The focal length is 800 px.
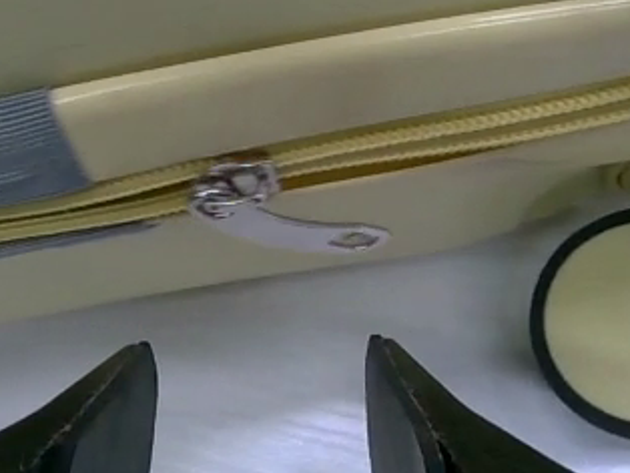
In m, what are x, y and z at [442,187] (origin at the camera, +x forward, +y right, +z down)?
(0.154, 0.024, -0.009)

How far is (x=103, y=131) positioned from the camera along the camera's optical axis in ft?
0.387

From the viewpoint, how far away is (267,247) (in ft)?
0.586

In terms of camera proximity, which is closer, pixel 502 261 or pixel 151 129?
pixel 151 129

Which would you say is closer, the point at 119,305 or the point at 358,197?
the point at 358,197

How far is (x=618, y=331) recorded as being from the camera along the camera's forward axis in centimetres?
18.6

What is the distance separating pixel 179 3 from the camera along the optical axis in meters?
0.103

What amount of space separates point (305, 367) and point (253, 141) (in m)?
0.126

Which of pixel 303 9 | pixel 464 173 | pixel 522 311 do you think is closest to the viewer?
pixel 303 9

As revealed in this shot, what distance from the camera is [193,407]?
0.239 metres

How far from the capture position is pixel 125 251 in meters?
0.168

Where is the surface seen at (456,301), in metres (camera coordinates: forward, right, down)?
(0.236, 0.042, 0.019)

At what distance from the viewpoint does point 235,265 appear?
7.50 inches

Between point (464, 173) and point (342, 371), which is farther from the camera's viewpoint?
point (342, 371)

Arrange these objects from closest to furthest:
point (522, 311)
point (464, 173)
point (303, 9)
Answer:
point (303, 9) < point (464, 173) < point (522, 311)

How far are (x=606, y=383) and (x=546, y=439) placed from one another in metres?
0.041

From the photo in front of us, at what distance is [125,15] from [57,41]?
0.41 inches

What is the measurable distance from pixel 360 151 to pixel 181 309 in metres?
0.134

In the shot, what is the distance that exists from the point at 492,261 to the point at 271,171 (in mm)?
124

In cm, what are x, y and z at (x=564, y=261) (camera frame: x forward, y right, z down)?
(19.1, 6.0, 0.6)

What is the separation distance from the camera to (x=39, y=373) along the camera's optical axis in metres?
0.250

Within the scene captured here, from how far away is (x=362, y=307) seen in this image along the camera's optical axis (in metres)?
0.241

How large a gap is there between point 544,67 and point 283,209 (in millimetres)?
55
